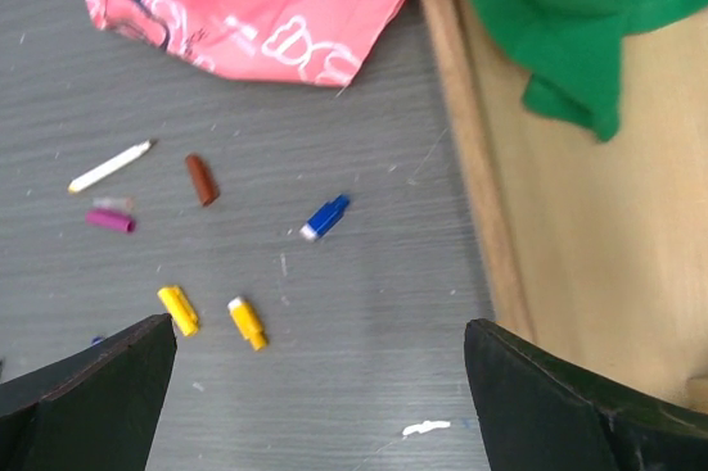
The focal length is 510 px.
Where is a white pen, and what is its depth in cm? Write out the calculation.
Position in the image: (93, 176)
Edge pixels: (68, 190), (155, 140)
Span in the image = √((155 − 68)² + (190 − 140)²) = 100 px
Physical span ≈ 8.7 cm
Distance from the camera = focal length × physical span ÷ span in the image = 510 × 8.7 ÷ 100 = 44.4 cm
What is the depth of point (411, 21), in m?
0.363
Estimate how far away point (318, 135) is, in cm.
37.5
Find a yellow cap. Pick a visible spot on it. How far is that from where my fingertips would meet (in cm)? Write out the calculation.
Where the fingertips would meet: at (317, 325), depth ≈ 14.9 cm
Yellow cap: at (242, 311), depth ≈ 36.7 cm
Forward = object depth − fingertip depth = 36.7 − 14.9 = 21.8 cm
Right of the fingertips ≈ -5.8 cm
Down from the fingertips ≈ 1.6 cm
Straight-line distance = √(forward² + right² + down²) = √(21.8² + (-5.8)² + 1.6²) = 22.6 cm
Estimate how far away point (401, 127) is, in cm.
35.8
